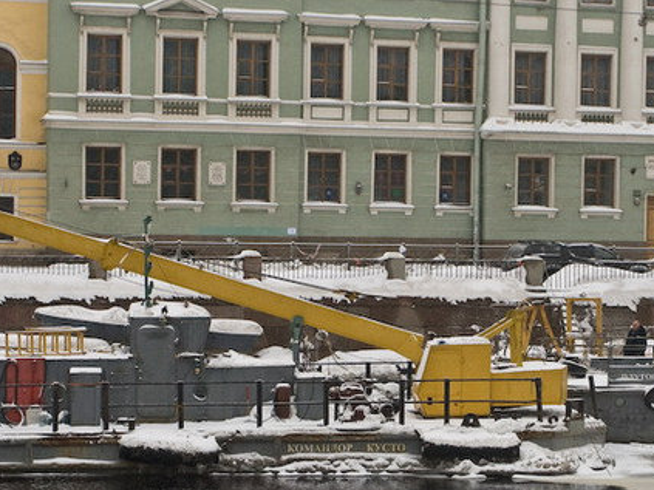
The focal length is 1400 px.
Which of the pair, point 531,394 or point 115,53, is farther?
point 115,53

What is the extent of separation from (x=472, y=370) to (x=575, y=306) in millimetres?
11397

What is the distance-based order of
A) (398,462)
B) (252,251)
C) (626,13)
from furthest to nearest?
1. (626,13)
2. (252,251)
3. (398,462)

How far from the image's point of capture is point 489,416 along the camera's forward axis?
24836mm

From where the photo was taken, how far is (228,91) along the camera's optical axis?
44929mm

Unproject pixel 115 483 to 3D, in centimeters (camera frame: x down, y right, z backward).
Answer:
(390, -347, -2289)

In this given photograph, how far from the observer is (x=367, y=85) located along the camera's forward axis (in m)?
46.0

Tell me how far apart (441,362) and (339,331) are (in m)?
2.10

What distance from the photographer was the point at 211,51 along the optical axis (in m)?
44.8

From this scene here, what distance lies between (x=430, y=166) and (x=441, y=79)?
2882 mm

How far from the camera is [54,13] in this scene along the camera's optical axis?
144ft

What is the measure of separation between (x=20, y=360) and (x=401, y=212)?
2354 centimetres

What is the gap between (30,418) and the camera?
24.1 m

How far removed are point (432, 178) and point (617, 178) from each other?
628cm

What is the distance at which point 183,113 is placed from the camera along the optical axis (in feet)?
147

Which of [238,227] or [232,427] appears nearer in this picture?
[232,427]

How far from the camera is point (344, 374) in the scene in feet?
94.7

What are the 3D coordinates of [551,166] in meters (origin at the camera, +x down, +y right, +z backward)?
(-2.62, 7.45, -46.45)

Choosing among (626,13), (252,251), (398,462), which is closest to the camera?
(398,462)

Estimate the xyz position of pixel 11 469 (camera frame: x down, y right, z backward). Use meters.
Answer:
(3.70, -5.20, -23.07)

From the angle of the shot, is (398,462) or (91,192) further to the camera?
(91,192)

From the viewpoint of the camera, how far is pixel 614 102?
46912 millimetres

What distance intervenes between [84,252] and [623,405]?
452 inches
